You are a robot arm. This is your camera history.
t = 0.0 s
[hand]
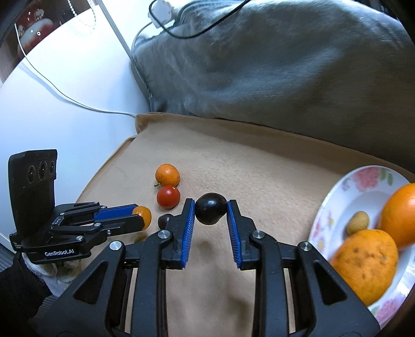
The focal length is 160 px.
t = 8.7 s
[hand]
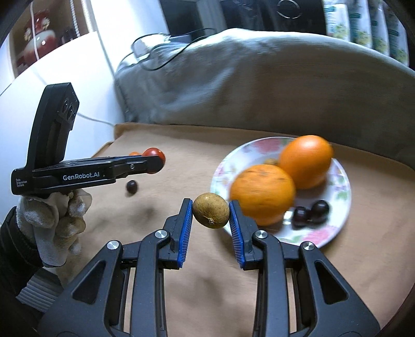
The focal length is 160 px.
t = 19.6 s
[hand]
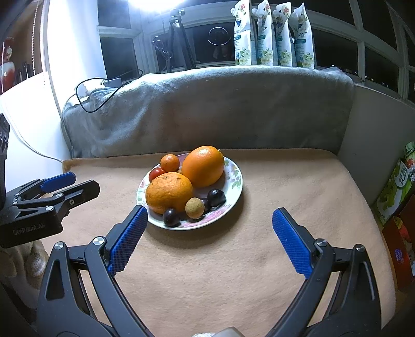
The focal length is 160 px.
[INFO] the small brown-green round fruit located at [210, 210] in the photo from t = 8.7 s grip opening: 3 centimeters
